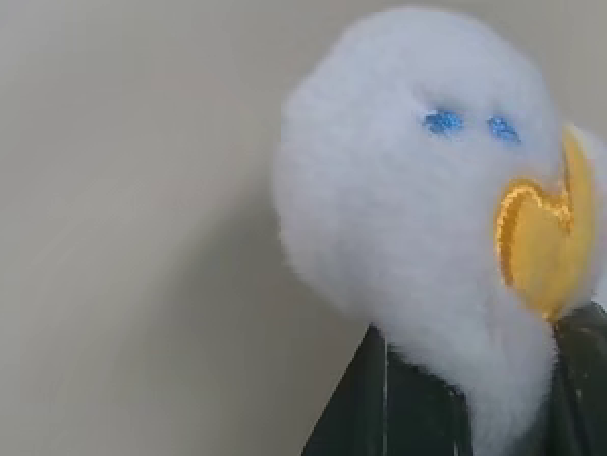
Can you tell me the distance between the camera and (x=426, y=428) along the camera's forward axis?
0.213 ft

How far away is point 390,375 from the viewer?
2.75 inches

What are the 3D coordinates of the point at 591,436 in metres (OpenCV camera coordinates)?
(0.024, 0.017, 0.064)

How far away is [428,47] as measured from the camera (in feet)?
0.275

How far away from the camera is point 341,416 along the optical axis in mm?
69

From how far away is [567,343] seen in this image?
0.241ft

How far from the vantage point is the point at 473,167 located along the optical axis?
0.076 meters

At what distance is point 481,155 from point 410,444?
0.029 meters

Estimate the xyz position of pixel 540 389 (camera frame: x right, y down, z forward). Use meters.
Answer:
(0.021, 0.015, 0.071)

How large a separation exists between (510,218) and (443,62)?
0.061 feet

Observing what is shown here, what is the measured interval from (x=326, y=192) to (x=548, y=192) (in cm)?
2.2

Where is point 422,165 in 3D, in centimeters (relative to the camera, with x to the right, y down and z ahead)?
(1.1, -0.6, 7.6)

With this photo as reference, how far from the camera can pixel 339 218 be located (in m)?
0.077

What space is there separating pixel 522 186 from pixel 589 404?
0.023m

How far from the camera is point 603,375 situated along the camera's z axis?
70mm

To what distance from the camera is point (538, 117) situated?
0.084m

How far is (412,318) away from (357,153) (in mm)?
17
